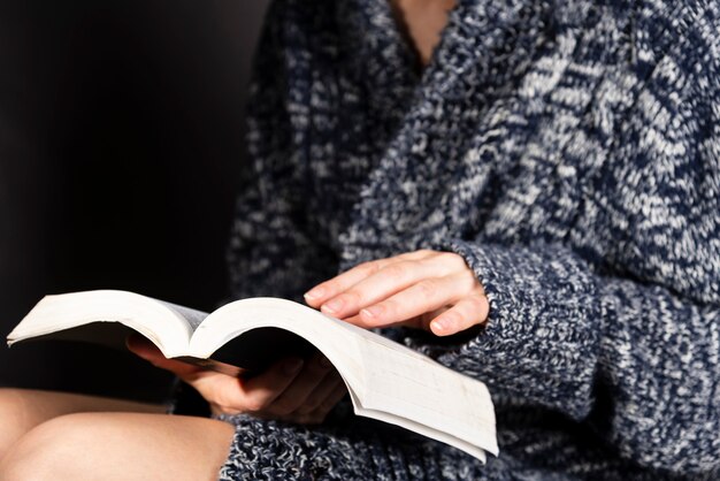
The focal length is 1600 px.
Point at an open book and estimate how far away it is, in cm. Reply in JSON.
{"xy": [274, 338], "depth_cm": 99.9}
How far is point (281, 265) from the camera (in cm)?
145.1
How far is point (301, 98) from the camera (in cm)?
136.2
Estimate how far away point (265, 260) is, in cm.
145.3
